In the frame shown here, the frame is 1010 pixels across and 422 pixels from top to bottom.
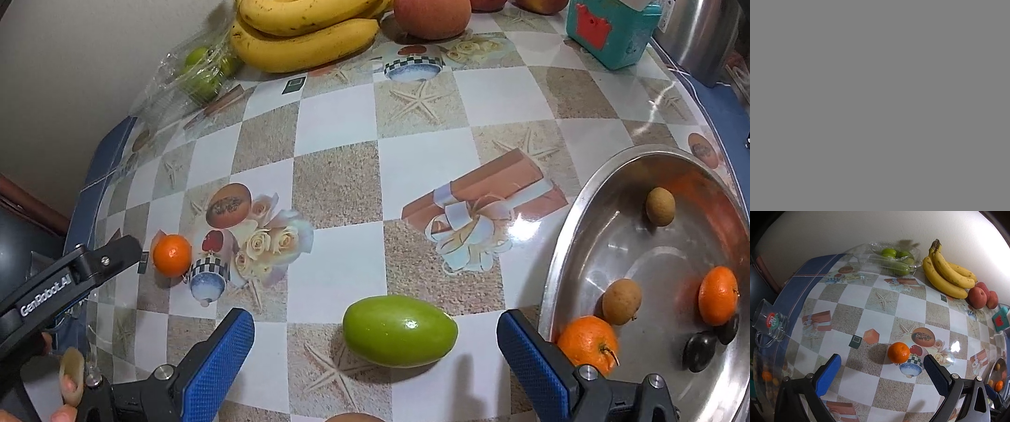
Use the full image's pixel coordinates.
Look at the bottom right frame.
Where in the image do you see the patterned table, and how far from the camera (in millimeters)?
(854,311), 203 millimeters

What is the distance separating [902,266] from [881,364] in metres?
0.229

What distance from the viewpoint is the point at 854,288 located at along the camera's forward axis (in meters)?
0.226

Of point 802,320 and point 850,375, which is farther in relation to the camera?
point 802,320

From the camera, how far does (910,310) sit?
205mm

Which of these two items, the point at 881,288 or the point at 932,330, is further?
the point at 881,288

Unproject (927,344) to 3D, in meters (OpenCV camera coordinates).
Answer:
(0.090, 0.037, 0.179)

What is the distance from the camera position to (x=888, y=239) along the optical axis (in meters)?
0.251

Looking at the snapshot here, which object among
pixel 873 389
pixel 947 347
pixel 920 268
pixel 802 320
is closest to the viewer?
pixel 873 389

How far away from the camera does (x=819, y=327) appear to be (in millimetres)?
191

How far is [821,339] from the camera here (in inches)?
7.12

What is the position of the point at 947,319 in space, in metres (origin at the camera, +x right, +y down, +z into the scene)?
(0.154, -0.014, 0.197)

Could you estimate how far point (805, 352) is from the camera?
0.169 m

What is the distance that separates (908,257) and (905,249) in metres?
0.072

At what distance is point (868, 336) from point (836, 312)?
0.092m

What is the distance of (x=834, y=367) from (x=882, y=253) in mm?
331

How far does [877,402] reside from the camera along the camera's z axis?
0.452ft

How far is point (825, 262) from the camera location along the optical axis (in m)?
0.303
